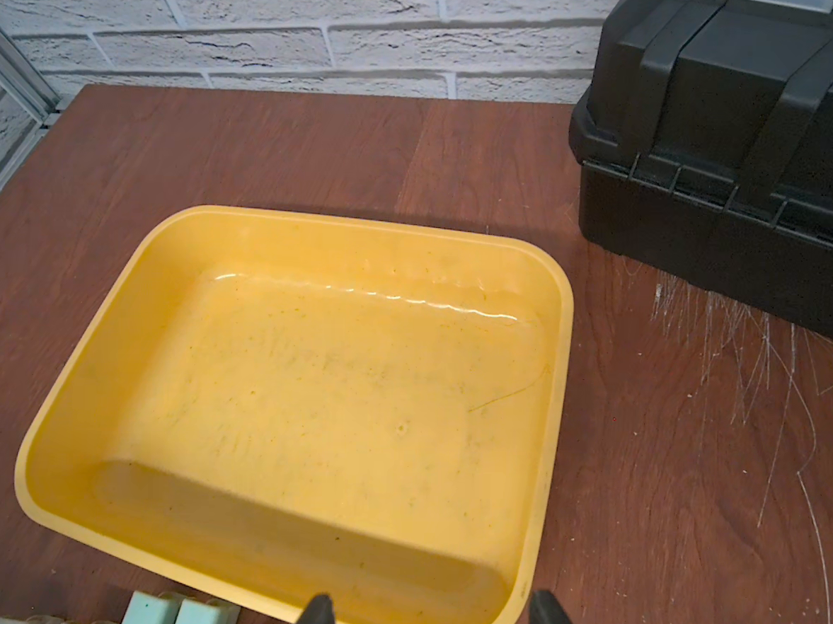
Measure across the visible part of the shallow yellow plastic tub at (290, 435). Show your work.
Actual size ≈ 25.4 cm
Opposite edges: (246, 606), (372, 221)
Size in pixels = √((372 - 246)² + (606 - 221)²) = 405 px
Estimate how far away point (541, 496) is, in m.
0.256
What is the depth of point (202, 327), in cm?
42.5
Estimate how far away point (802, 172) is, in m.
0.251
